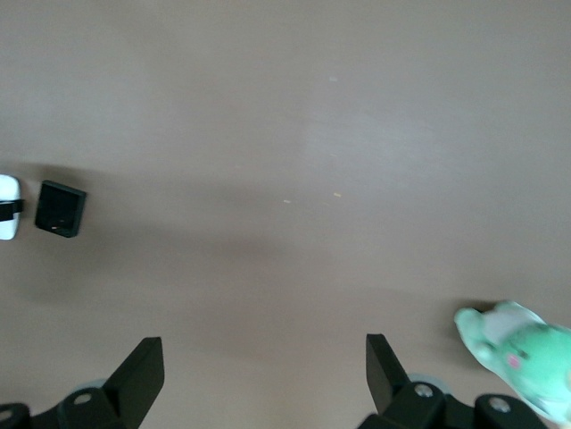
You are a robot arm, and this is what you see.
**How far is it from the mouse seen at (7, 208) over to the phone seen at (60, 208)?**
0.077 m

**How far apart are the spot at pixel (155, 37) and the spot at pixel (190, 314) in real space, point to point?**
0.459 m

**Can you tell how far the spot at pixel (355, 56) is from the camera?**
0.519 m

